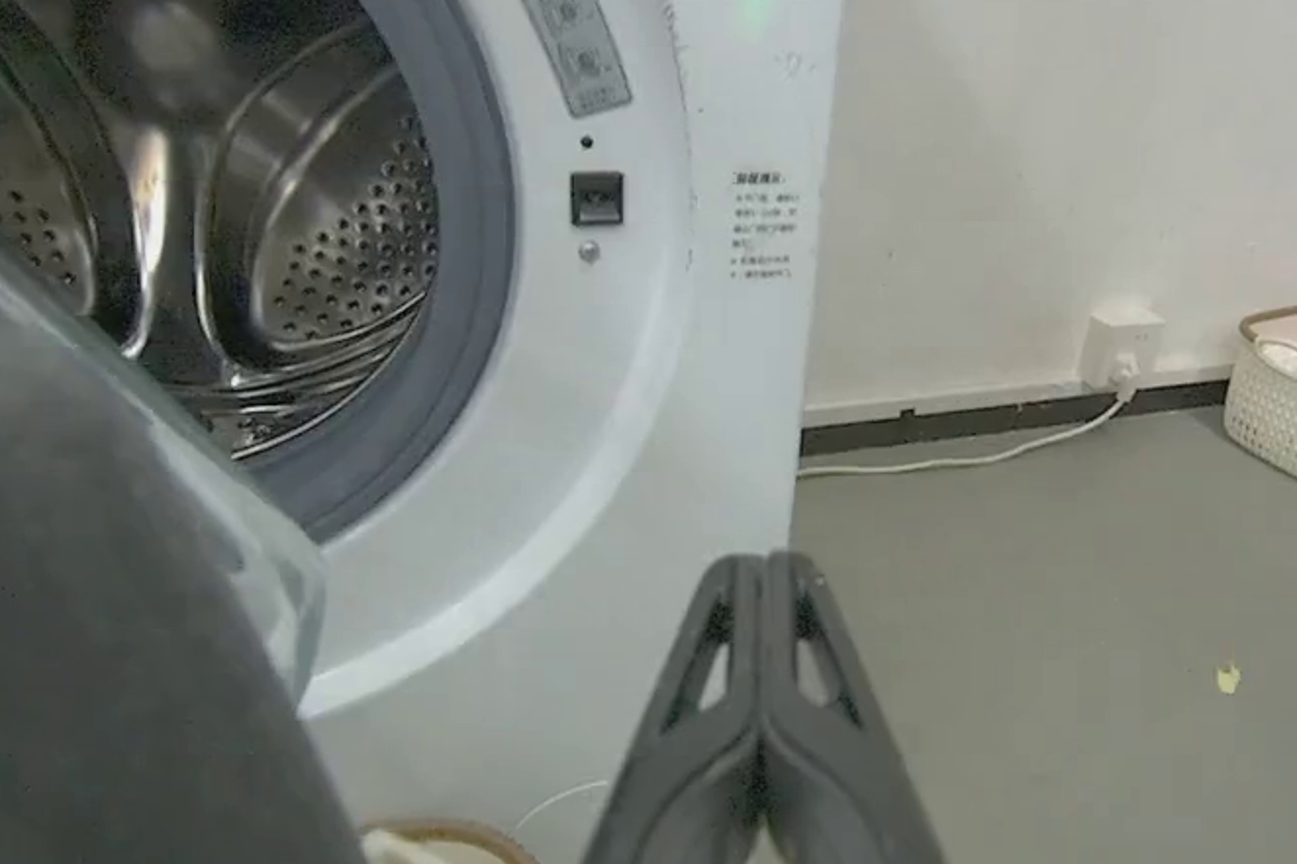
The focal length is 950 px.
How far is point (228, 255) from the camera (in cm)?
68.6
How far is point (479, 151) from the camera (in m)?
0.362
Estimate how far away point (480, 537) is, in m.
0.457
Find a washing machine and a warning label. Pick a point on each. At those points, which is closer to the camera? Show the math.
Washing machine: pixel (365, 102), depth: about 65.9 cm
Warning label: pixel (765, 200), depth: about 39.4 cm
Comparison: 39.4 < 65.9
Closer: warning label
